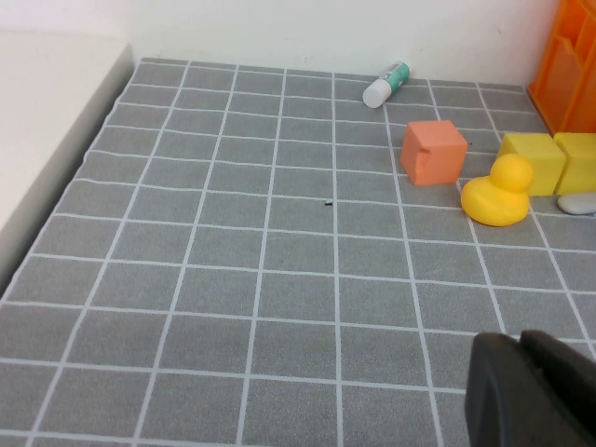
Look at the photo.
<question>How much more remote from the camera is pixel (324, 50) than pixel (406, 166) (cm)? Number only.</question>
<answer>12.9</answer>
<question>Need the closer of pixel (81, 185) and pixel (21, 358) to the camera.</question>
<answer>pixel (21, 358)</answer>
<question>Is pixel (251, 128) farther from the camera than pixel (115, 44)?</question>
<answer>No</answer>
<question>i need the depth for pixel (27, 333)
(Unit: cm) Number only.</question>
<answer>34.2</answer>
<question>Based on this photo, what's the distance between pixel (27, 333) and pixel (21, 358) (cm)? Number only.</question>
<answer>1.8</answer>
